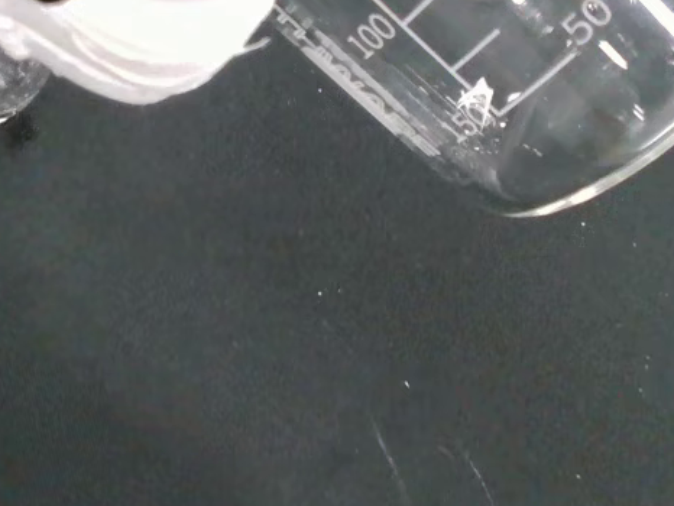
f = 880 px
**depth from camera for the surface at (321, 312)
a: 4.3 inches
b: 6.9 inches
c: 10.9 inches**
c

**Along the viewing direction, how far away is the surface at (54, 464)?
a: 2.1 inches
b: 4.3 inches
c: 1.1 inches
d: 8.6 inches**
d

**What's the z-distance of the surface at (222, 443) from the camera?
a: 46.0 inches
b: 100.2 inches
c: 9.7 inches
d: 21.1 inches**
c

